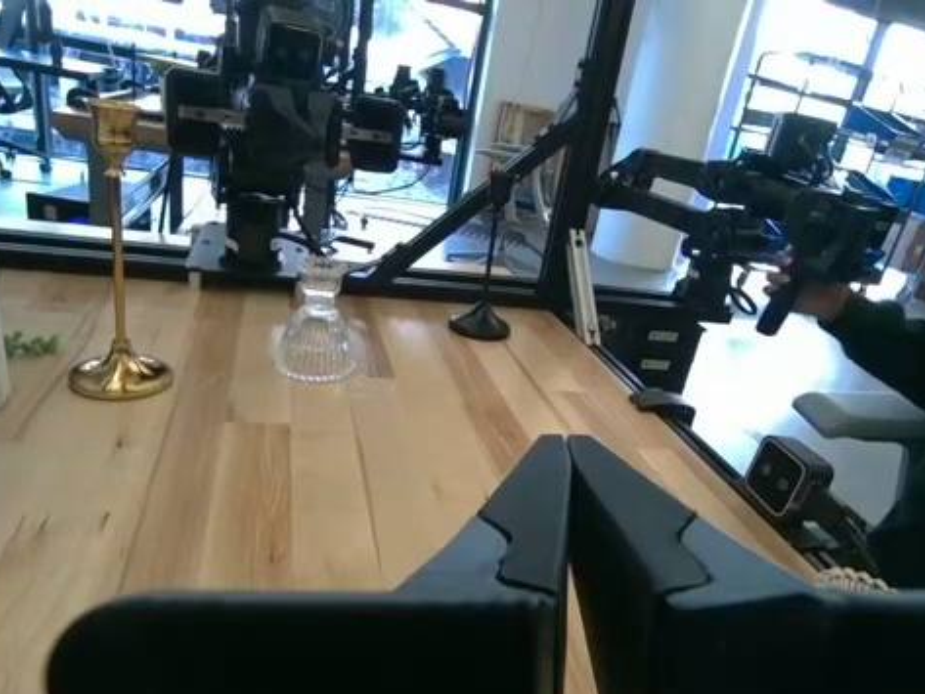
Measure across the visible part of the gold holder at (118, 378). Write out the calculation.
True size ≈ 20.2 cm
Edge pixels: (121, 102), (121, 399)
Size in the image = 399 − 102 = 297 px
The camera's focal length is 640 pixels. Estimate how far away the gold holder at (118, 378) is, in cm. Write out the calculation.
Depth = focal length × true size / size in the image = 640 × 20.2 / 297 = 43.5 cm
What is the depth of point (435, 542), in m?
0.37
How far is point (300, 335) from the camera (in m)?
0.55
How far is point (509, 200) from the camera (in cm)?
79.0
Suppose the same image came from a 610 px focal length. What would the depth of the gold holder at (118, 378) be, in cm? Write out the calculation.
Depth = focal length × true size / size in the image = 610 × 20.2 / 297 = 41.5 cm
